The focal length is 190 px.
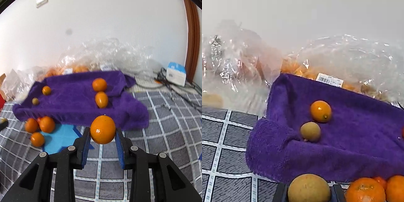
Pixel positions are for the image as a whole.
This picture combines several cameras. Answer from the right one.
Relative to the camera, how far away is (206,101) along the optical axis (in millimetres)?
255

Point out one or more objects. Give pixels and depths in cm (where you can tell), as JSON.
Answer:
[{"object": "small kiwi", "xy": [310, 131], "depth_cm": 23.3}, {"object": "purple towel", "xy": [359, 149]}, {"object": "brown-green kiwi", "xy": [309, 194], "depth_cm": 9.7}]

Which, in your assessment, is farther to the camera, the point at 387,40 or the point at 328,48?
the point at 387,40

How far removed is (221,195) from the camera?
0.465 feet

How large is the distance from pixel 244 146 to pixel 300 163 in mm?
74

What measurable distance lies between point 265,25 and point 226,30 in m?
0.148

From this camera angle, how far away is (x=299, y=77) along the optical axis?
358mm

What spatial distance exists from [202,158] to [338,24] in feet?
1.444

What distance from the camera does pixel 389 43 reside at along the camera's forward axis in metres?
0.490

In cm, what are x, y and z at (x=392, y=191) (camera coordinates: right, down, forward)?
(10.0, 9.6, 17.9)

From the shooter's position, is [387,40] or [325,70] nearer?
[325,70]

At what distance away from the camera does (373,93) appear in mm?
436

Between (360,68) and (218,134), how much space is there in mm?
374

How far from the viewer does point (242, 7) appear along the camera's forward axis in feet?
1.444

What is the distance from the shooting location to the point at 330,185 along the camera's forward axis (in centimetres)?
18.5

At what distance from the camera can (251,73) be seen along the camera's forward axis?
324mm

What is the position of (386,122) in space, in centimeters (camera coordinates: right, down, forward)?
(17.4, 4.0, 37.4)
